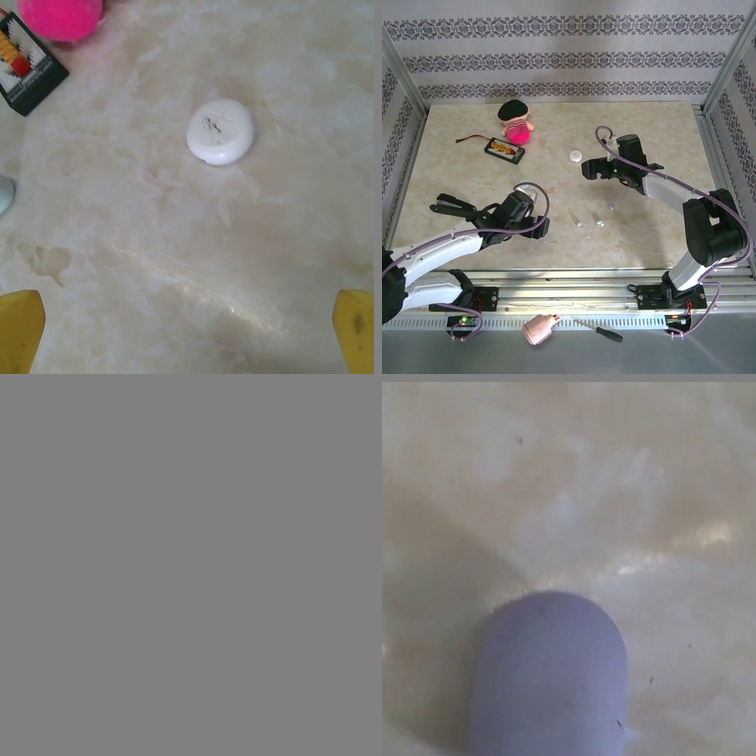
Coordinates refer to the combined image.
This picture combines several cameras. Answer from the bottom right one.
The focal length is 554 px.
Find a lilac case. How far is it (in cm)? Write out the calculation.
Location: (547, 708)
Edges: (471, 702), (627, 712)
Apparent span = √((627 - 471)² + (712 - 702)²) = 156 px
Actual span ≈ 4.1 cm
Depth = focal length · actual span / apparent span = 554 · 4.1 / 156 = 14.6 cm
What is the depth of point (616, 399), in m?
0.18
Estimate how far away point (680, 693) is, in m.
0.17
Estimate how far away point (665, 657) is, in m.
0.17
